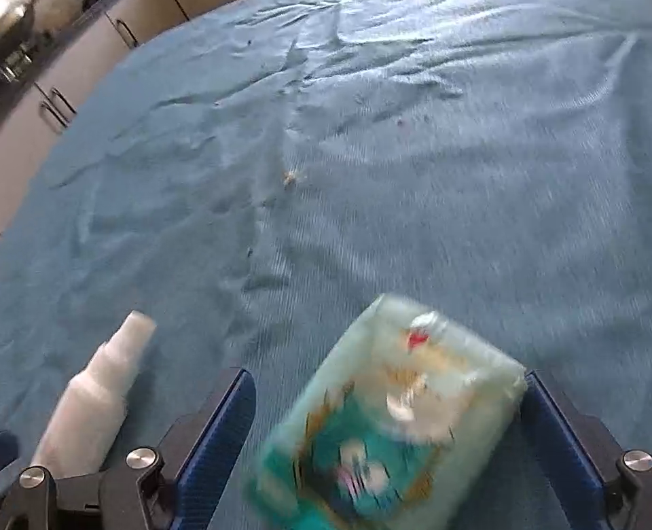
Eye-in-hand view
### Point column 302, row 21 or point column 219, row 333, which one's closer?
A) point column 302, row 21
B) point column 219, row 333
B) point column 219, row 333

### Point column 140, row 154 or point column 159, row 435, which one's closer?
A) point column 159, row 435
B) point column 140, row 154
A) point column 159, row 435

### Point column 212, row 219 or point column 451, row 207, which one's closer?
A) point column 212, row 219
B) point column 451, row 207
B) point column 451, row 207

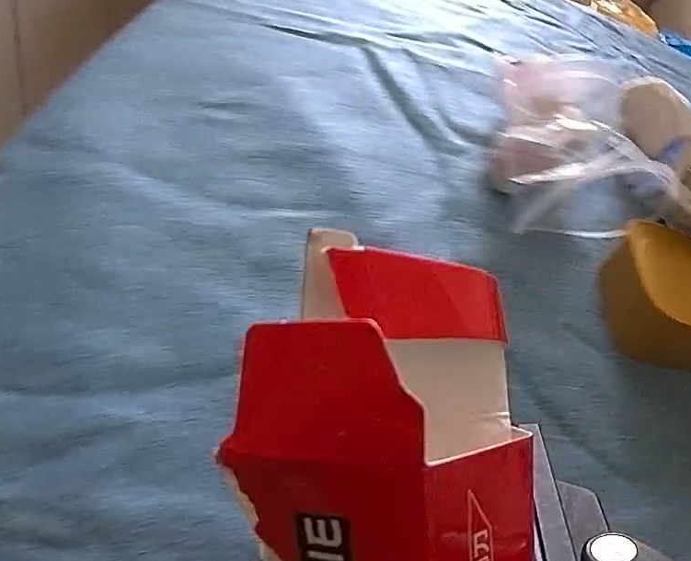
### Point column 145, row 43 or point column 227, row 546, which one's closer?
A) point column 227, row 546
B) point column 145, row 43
A) point column 227, row 546

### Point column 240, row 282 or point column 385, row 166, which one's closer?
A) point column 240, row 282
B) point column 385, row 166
A) point column 240, row 282

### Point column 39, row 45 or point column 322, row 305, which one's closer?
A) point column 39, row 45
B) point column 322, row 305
B) point column 322, row 305

